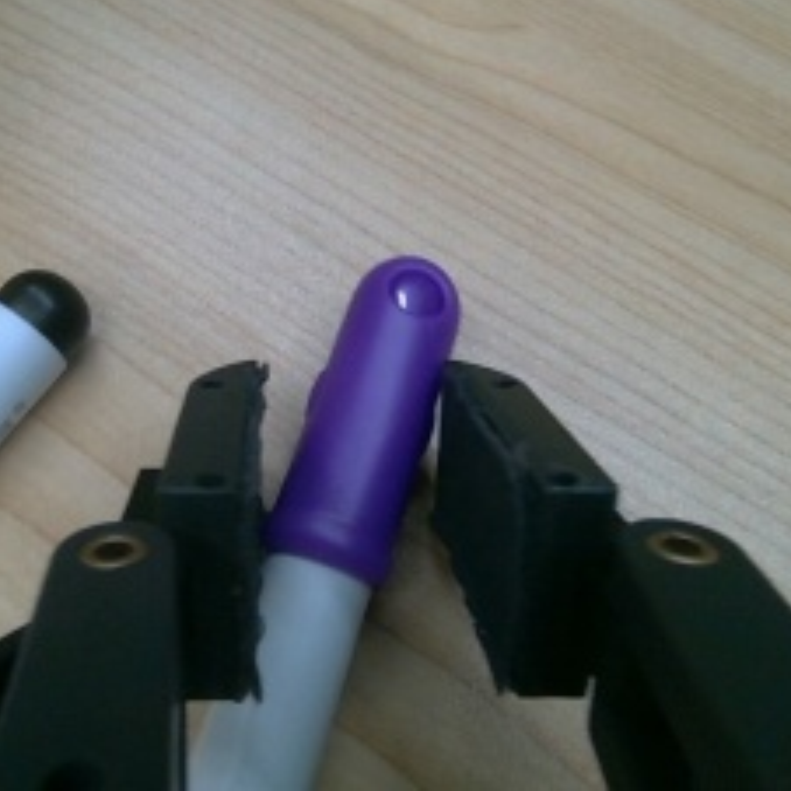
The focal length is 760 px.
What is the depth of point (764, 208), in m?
0.13
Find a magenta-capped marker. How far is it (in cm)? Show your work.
Location: (372, 404)
Edge pixels: (312, 393), (428, 432)
Span in the image = √((428 - 312)² + (432 - 393)²) = 122 px
Physical span ≈ 1.4 cm
Depth = focal length × physical span / span in the image = 760 × 1.4 / 122 = 8.7 cm
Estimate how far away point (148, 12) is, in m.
0.15
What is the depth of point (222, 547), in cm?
6.8
